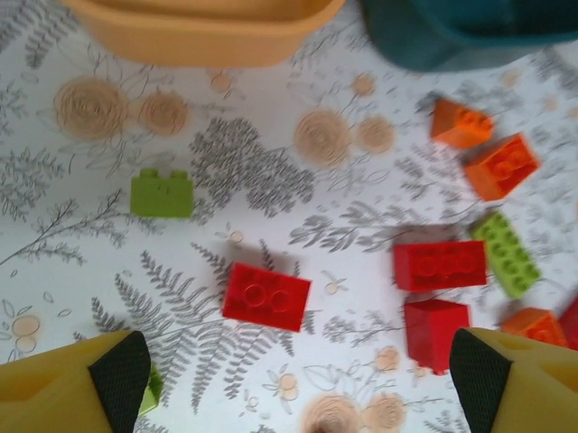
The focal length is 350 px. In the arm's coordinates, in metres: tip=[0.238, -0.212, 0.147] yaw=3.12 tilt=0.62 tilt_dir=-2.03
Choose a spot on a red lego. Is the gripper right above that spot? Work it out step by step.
Red lego: at (262, 297)
Where the gripper would land: (240, 296)
Gap right in the image ≈ 0.013 m
Gap up in the image ≈ -0.001 m
Image right, in the arm's axes = (cos(yaw), sin(yaw)) = (cos(3.12), sin(3.12)) = (-1.000, 0.022)
Image up, in the arm's axes = (-sin(yaw), cos(yaw)) = (-0.022, -1.000)
Move = gap right × image right + gap up × image up = 0.013 × (-1.000, 0.022) + (-0.001) × (-0.022, -1.000) = (-0.013, 0.001) m
New position = tip + move = (0.238, -0.212) + (-0.013, 0.001) = (0.225, -0.211) m
Distance to move = √((-0.013)² + 0.001²) = 0.013 m
Lined up (within 0.02 m)? 0.013 < 0.02, so yes
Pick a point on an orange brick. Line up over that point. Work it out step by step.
Orange brick: at (494, 173)
Where the gripper would land: (240, 296)
Gap right in the image ≈ 0.189 m
Gap up in the image ≈ 0.082 m
Image right, in the arm's axes = (cos(yaw), sin(yaw)) = (cos(3.12), sin(3.12)) = (-1.000, 0.022)
Image up, in the arm's axes = (-sin(yaw), cos(yaw)) = (-0.022, -1.000)
Move = gap right × image right + gap up × image up = 0.189 × (-1.000, 0.022) + 0.082 × (-0.022, -1.000) = (-0.191, -0.078) m
New position = tip + move = (0.238, -0.212) + (-0.191, -0.078) = (0.047, -0.290) m
Distance to move = √((-0.191)² + (-0.078)²) = 0.206 m
Already lined up (within 0.02 m)? 0.206 ≥ 0.02, so no
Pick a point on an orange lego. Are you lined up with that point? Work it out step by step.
Orange lego: at (462, 126)
Where the gripper would land: (240, 296)
Gap right in the image ≈ 0.154 m
Gap up in the image ≈ 0.111 m
Image right, in the arm's axes = (cos(yaw), sin(yaw)) = (cos(3.12), sin(3.12)) = (-1.000, 0.022)
Image up, in the arm's axes = (-sin(yaw), cos(yaw)) = (-0.022, -1.000)
Move = gap right × image right + gap up × image up = 0.154 × (-1.000, 0.022) + 0.111 × (-0.022, -1.000) = (-0.156, -0.108) m
New position = tip + move = (0.238, -0.212) + (-0.156, -0.108) = (0.082, -0.320) m
Distance to move = √((-0.156)² + (-0.108)²) = 0.190 m
Lined up (within 0.02 m)? 0.190 ≥ 0.02, so no
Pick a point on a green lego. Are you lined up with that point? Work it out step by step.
Green lego: at (517, 272)
Where the gripper would land: (240, 296)
Gap right in the image ≈ 0.213 m
Gap up in the image ≈ 0.008 m
Image right, in the arm's axes = (cos(yaw), sin(yaw)) = (cos(3.12), sin(3.12)) = (-1.000, 0.022)
Image up, in the arm's axes = (-sin(yaw), cos(yaw)) = (-0.022, -1.000)
Move = gap right × image right + gap up × image up = 0.213 × (-1.000, 0.022) + 0.008 × (-0.022, -1.000) = (-0.213, -0.003) m
New position = tip + move = (0.238, -0.212) + (-0.213, -0.003) = (0.025, -0.215) m
Distance to move = √((-0.213)² + (-0.003)²) = 0.213 m
Lined up (within 0.02 m)? 0.213 ≥ 0.02, so no
